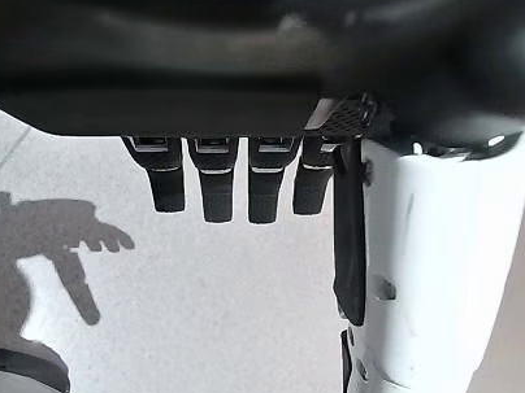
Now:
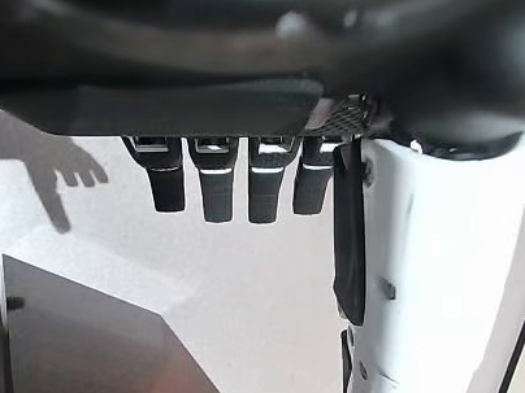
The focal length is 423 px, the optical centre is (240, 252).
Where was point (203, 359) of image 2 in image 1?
out of view
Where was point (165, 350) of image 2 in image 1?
out of view
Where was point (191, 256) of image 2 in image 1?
out of view
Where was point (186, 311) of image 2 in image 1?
out of view
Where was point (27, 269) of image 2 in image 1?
out of view
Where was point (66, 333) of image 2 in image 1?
out of view
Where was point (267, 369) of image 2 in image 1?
out of view
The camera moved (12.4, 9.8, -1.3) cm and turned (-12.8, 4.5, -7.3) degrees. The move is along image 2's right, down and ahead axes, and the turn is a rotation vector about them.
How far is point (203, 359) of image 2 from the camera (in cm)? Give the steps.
In image 1: out of view, so can't triangulate
Depth by eye ≈ 86.9 cm
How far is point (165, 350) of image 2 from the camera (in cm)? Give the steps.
In image 1: out of view, so can't triangulate
Depth by eye ≈ 63.4 cm
